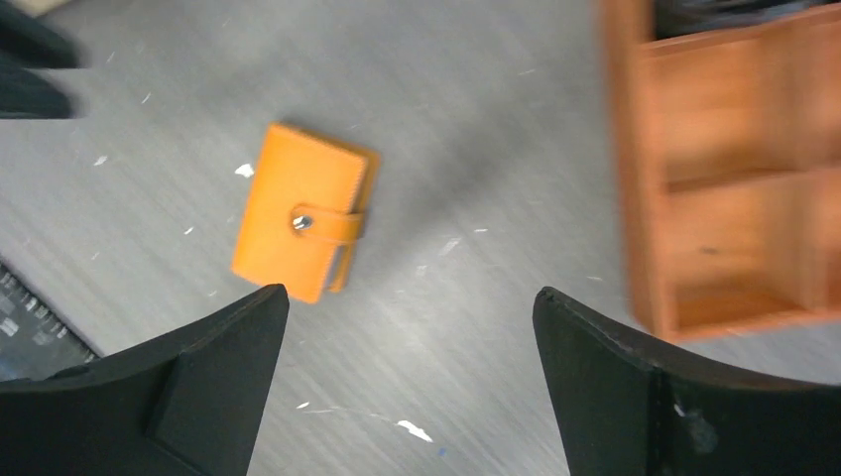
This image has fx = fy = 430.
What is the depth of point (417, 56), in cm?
28.2
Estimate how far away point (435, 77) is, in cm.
28.4
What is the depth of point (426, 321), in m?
0.32
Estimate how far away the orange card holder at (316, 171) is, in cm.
28.3
